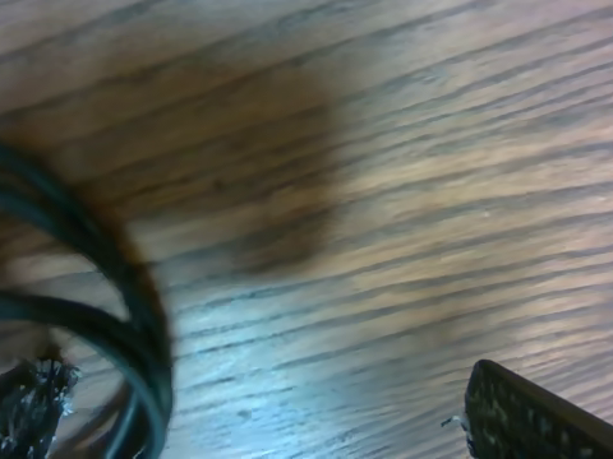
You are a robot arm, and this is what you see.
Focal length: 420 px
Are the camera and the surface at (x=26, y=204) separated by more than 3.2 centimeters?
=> Yes.
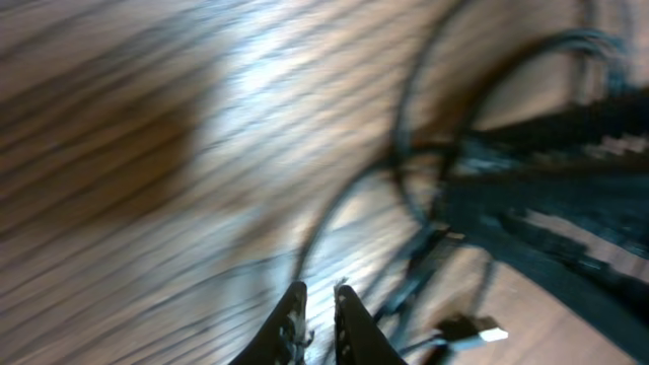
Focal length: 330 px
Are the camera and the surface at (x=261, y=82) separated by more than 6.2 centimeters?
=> Yes.
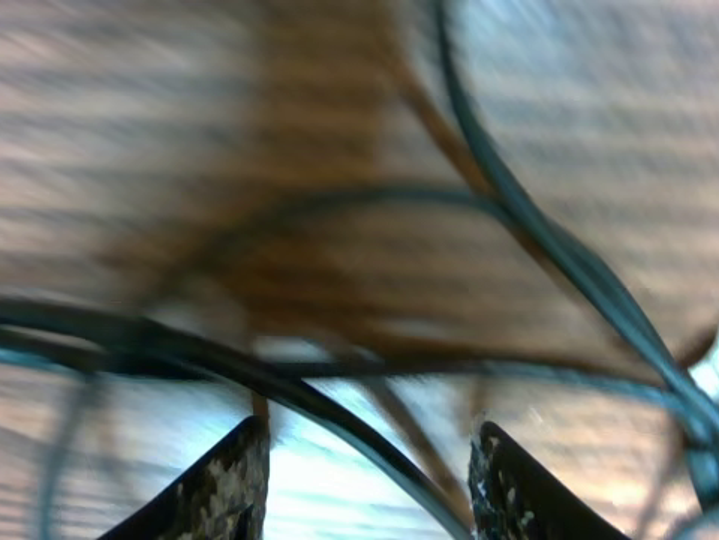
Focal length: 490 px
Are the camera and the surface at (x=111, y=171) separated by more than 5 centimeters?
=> Yes.
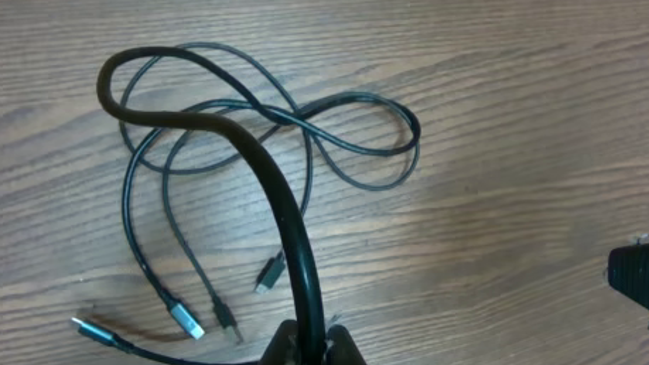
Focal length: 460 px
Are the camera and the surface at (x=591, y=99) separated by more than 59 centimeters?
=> No.
